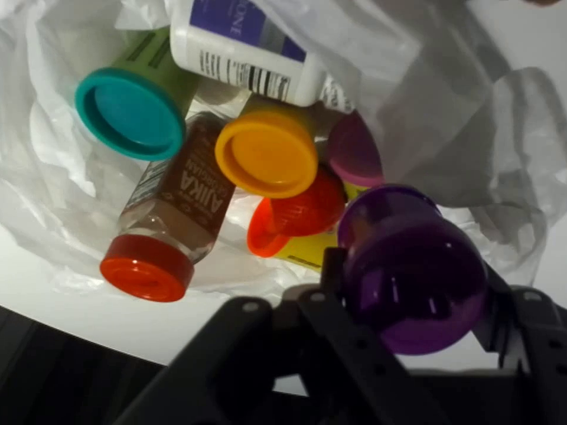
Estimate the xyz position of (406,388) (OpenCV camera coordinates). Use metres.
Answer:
(0.023, 0.033, 0.079)

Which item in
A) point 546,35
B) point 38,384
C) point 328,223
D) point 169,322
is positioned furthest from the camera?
point 38,384

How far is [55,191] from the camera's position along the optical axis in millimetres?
262

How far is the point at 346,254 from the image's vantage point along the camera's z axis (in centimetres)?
15.5

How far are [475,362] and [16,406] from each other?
1.633 metres

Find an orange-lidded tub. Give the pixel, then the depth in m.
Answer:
[267, 153], 0.212 m

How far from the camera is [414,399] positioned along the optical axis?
0.075 meters

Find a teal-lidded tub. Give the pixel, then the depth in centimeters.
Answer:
(133,111), 20.9 centimeters

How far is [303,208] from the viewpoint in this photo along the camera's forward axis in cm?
24.8

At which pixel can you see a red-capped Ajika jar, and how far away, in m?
(172, 206), 0.226 m

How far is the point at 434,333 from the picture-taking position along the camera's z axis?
0.440 ft

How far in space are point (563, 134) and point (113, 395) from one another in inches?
74.10

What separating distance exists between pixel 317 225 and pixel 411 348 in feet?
0.405

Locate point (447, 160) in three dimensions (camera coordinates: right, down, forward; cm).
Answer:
(7.2, -2.3, 18.5)

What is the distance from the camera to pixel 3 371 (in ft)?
5.186

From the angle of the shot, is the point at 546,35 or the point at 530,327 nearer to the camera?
the point at 530,327

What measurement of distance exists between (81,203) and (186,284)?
0.314 ft

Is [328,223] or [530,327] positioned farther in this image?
[328,223]

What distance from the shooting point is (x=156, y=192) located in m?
0.229

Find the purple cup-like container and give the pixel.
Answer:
[413,278]

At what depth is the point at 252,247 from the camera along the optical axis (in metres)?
0.291
